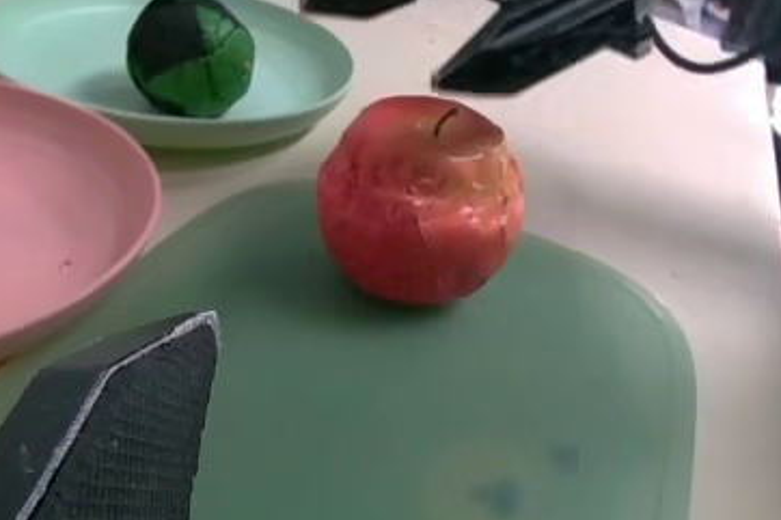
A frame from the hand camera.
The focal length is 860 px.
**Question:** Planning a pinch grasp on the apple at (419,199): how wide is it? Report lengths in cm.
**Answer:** 7.3 cm.

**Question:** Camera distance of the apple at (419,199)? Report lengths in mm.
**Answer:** 285 mm.

